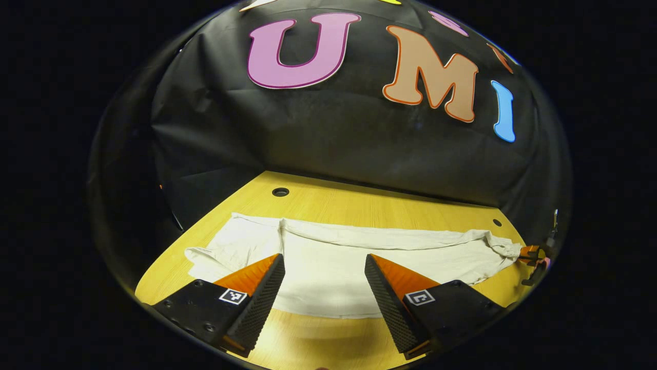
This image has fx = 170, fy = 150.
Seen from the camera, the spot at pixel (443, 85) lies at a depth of 10in.
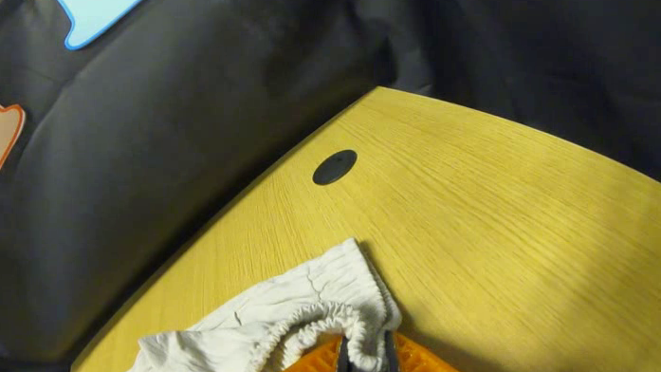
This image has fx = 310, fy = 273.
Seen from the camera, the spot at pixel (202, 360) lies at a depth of 7in.
